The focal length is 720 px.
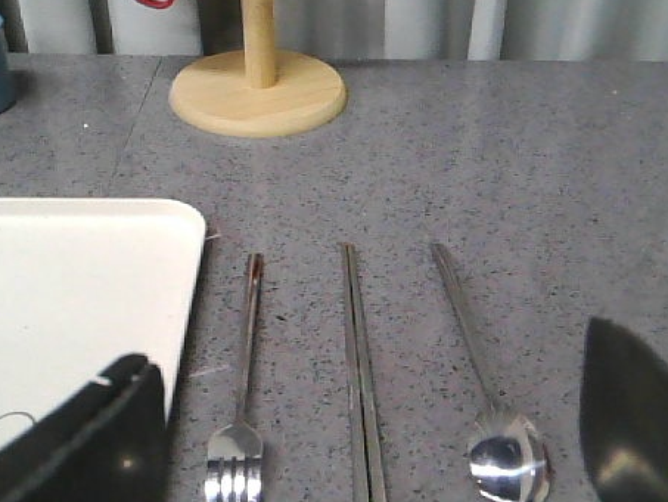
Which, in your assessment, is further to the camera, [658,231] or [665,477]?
[658,231]

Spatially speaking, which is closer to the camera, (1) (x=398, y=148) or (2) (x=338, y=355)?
(2) (x=338, y=355)

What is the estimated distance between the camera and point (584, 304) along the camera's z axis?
0.423 meters

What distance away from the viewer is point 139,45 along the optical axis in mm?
681

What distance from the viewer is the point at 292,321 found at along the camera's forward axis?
411mm

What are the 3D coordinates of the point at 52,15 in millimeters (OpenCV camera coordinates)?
(-255, -213, 661)

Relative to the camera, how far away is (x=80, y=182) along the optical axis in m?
0.513

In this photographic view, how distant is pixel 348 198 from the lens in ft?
1.654

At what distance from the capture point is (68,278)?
431 mm

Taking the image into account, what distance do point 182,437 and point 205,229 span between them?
0.142 m

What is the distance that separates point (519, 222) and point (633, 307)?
3.78 inches

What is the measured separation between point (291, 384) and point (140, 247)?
144 mm

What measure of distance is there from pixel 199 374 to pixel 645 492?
30.5cm

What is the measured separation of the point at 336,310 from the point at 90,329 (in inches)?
5.24

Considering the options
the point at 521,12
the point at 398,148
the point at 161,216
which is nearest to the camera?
the point at 161,216

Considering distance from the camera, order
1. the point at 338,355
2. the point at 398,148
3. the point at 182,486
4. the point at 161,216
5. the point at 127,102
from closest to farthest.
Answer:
the point at 182,486 → the point at 338,355 → the point at 161,216 → the point at 398,148 → the point at 127,102

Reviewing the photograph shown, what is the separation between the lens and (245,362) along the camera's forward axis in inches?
15.03

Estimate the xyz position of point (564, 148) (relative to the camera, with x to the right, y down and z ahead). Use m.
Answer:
(0.182, -0.081, 0.564)

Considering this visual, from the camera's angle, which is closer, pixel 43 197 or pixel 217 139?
pixel 43 197

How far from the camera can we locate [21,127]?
0.570 m

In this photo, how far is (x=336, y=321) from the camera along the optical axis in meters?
0.411

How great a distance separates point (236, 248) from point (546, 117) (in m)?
0.302

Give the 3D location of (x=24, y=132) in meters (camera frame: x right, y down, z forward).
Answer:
(-0.236, -0.091, 0.564)
